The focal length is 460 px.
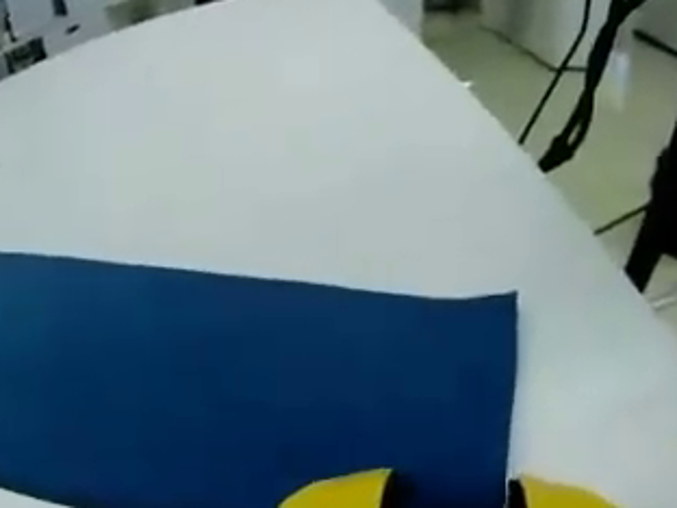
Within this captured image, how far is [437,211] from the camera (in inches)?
8.12

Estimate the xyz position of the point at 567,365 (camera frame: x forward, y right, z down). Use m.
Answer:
(0.139, 0.076, 0.038)

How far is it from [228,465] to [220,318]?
0.197 ft

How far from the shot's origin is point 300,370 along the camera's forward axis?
152 millimetres

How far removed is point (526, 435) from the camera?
0.124 m

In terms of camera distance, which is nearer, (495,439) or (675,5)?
(495,439)

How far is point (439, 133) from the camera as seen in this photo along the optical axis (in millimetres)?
258

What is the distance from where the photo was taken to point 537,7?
2204 millimetres

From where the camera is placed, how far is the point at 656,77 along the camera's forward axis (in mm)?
2174

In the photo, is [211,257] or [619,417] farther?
[211,257]

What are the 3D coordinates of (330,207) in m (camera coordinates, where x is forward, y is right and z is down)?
(0.218, -0.004, -0.022)

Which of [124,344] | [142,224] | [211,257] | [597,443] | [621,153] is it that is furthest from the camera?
[621,153]

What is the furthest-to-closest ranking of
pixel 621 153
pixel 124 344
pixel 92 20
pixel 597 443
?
pixel 92 20 > pixel 621 153 > pixel 124 344 > pixel 597 443

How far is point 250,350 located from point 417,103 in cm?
20.3

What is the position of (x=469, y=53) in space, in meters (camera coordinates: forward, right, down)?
(2.457, 0.725, -1.193)

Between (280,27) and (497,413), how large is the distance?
1.573 ft

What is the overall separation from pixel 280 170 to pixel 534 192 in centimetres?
13.4

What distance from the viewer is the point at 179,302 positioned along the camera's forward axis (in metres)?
0.182

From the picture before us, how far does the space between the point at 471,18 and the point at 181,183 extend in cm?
347.8

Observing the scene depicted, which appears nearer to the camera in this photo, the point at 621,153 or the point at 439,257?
the point at 439,257

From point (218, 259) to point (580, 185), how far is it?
1545mm

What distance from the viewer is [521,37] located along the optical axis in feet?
7.974

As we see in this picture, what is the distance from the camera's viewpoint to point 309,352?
0.515 feet
